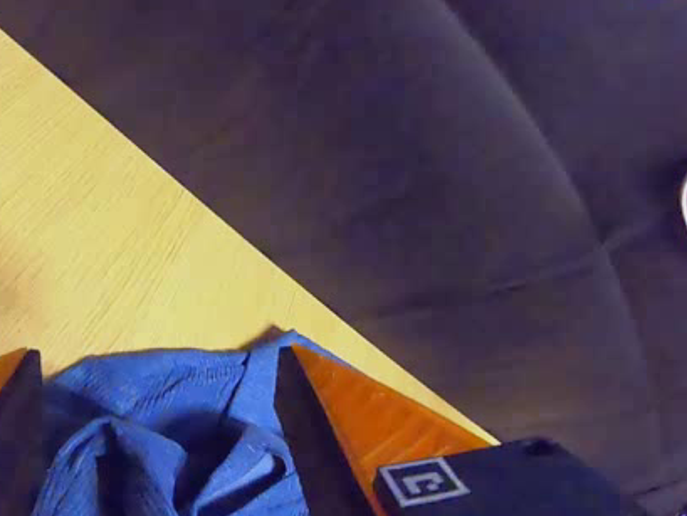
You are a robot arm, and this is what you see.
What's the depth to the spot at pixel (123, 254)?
352 mm.
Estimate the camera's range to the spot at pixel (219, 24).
289 mm.
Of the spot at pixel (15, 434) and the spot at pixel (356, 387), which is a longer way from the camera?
The spot at pixel (356, 387).
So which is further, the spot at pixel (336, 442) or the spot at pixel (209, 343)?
The spot at pixel (209, 343).
